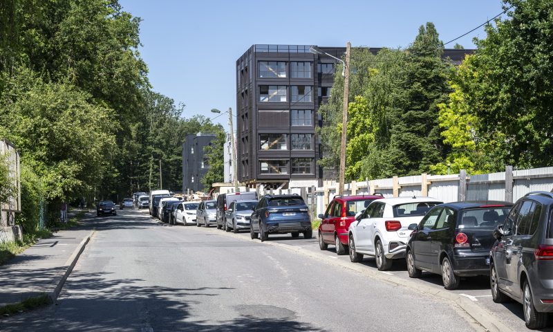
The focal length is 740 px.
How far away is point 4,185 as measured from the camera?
67.3 feet

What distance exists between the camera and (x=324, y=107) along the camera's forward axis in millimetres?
72562

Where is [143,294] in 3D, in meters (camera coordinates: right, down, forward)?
(-2.31, 2.22, 12.85)

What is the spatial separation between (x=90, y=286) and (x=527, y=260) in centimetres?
876

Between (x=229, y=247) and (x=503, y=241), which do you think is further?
(x=229, y=247)

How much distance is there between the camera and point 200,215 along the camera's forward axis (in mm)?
48406

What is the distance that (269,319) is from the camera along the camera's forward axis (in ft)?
32.6

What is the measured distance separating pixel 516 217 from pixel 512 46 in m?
21.5

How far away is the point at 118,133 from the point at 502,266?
44776mm

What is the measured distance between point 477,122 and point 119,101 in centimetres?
2294

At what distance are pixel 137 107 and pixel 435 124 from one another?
22976mm

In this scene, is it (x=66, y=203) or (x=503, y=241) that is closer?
(x=503, y=241)

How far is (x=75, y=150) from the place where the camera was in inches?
1570

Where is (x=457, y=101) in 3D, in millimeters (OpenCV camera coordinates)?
(12804, -4578, 52469)

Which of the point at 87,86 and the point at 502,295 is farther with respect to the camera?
the point at 87,86

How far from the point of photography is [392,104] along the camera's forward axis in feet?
190

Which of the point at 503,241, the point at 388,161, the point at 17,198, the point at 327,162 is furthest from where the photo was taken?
the point at 327,162

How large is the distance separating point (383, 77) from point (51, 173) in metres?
31.4

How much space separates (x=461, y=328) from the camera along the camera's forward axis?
9.21m

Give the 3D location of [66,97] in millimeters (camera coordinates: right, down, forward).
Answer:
(-11453, -3717, 40438)

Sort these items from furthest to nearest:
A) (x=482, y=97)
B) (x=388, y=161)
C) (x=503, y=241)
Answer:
1. (x=388, y=161)
2. (x=482, y=97)
3. (x=503, y=241)

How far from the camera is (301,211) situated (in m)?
29.0

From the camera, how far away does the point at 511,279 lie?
31.7 ft
